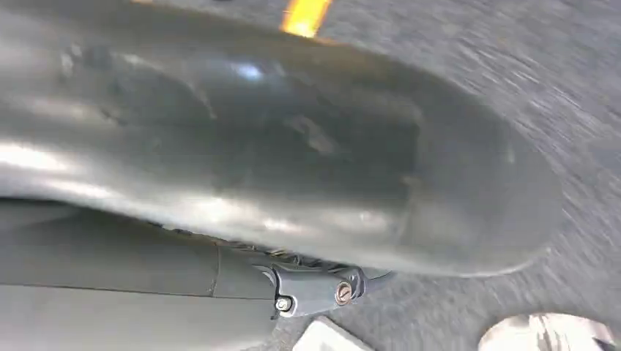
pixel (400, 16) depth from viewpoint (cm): 37.2
